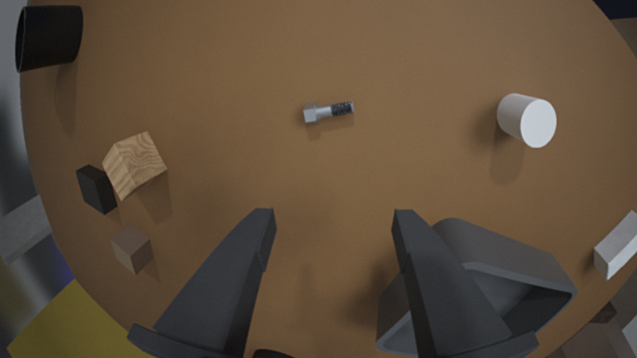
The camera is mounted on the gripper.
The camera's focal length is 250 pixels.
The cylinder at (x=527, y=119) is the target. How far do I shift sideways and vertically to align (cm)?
I'd say 10.3 cm right and 3.5 cm up.
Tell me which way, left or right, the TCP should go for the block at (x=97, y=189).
Should be left.
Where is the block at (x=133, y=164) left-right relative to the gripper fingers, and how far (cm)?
Close to 16.7 cm left.
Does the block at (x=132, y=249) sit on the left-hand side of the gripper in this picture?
yes
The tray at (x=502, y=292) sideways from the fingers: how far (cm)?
Should be 16.2 cm right.
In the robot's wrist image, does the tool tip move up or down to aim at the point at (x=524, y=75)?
Needs to go up.
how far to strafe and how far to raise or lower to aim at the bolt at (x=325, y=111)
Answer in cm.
Just 0.6 cm left and 2.3 cm up.
